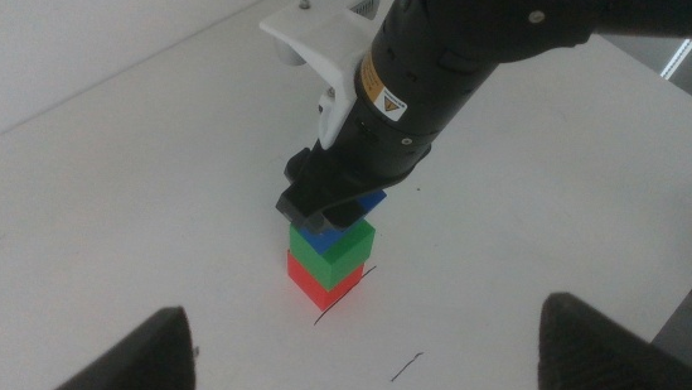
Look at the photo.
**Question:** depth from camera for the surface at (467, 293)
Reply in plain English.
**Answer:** It's 544 mm away.

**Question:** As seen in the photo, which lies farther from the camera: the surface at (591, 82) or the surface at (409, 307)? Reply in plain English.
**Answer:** The surface at (591, 82) is deeper.

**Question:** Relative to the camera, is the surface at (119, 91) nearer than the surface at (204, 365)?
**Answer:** No

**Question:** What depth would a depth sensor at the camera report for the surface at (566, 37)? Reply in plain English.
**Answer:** Somewhere near 214 mm.

